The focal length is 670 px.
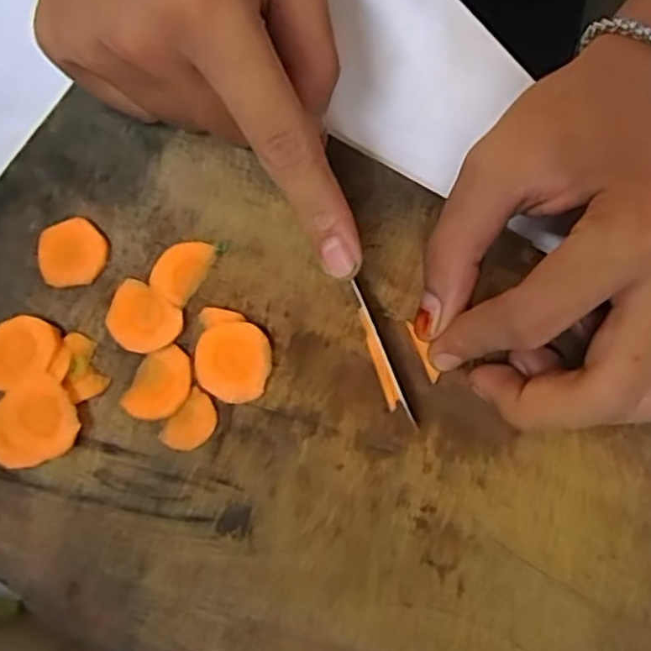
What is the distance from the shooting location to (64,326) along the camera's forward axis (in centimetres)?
25.4

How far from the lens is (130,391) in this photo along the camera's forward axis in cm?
24.3

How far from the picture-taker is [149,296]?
0.250 meters

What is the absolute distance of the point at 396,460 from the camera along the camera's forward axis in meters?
0.230

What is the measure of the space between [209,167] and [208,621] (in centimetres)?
16.2

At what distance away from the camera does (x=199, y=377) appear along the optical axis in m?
0.240

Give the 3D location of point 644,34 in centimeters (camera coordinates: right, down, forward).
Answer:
(10.6, -9.7, 21.2)

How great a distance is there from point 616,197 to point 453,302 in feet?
0.205

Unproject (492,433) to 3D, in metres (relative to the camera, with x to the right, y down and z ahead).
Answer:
(0.059, 0.038, 0.229)

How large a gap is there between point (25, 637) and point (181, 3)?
0.713 ft

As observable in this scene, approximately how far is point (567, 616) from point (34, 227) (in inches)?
9.26

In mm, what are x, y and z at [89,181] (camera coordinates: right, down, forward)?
(-89, -55, 265)

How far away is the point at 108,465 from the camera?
9.52 inches

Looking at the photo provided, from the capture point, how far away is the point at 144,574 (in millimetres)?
233

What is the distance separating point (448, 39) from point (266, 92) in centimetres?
11.4

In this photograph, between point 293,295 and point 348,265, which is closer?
point 348,265

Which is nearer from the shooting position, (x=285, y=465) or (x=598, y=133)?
(x=598, y=133)

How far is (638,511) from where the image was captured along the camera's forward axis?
0.218 metres

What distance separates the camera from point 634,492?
0.219 m

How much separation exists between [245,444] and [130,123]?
0.435 feet

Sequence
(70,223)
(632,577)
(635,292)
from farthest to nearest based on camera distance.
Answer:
(70,223) → (632,577) → (635,292)

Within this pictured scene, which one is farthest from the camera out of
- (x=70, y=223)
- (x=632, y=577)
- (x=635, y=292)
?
(x=70, y=223)

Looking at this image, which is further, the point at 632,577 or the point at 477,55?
the point at 477,55
